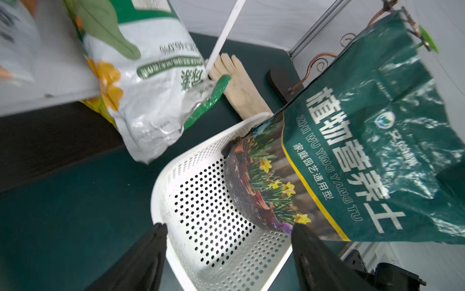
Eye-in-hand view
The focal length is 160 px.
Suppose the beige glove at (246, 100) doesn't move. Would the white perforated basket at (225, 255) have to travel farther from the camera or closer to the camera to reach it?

farther

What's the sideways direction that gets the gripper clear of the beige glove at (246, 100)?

left

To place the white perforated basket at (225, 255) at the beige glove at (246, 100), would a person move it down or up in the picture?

up

